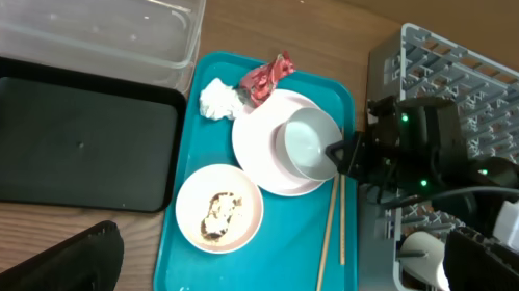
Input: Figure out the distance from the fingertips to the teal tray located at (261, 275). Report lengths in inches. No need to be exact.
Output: 17
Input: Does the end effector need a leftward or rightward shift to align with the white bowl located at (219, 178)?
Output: left
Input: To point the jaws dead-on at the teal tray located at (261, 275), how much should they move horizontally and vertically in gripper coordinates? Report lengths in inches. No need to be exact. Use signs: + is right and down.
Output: [-1, 14]
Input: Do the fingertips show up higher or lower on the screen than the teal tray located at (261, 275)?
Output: higher
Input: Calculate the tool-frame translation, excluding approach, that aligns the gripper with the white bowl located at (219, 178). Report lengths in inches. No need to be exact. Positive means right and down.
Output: [-4, 9]
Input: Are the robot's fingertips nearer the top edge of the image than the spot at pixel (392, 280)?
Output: yes
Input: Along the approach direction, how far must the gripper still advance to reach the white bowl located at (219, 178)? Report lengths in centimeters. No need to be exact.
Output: 33
